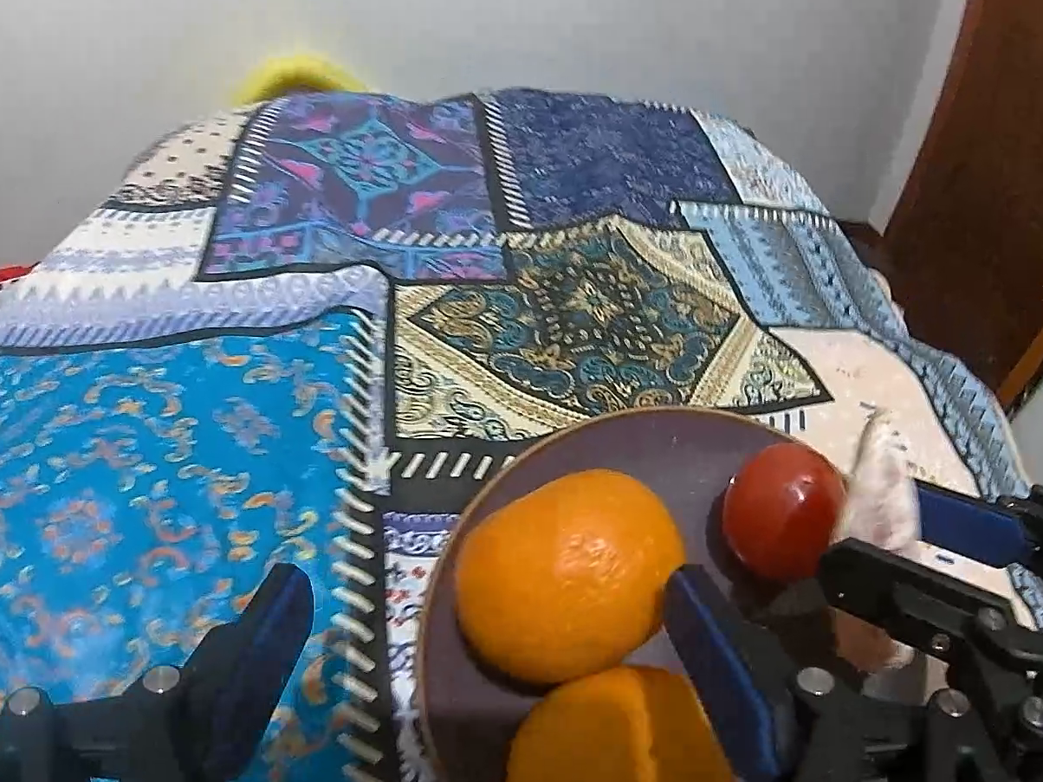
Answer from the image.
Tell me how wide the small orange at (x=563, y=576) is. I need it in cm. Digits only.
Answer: 6.5
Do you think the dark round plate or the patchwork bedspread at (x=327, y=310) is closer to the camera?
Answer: dark round plate
